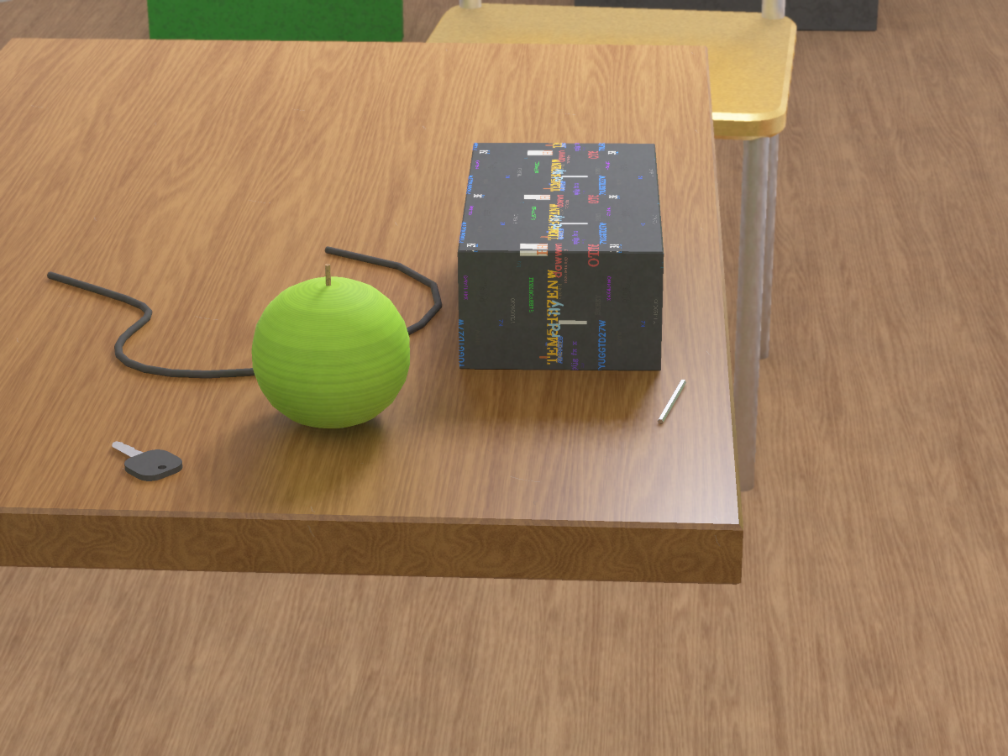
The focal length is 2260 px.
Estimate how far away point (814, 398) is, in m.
2.870
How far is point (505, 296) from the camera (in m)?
1.109
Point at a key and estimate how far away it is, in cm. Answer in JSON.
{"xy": [148, 462], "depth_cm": 102.9}
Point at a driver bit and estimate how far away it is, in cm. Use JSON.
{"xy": [671, 401], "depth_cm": 108.5}
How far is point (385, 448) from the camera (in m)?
1.047
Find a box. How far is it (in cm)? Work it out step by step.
Location: (561, 258)
Edges: (458, 255), (663, 257)
Apparent size = √((663 − 458)² + (257 − 255)²) = 205 px
Physical size ≈ 10.0 cm
Distance from the camera = focal length × physical size / apparent size = 2260 × 10.0 / 205 = 110.2 cm
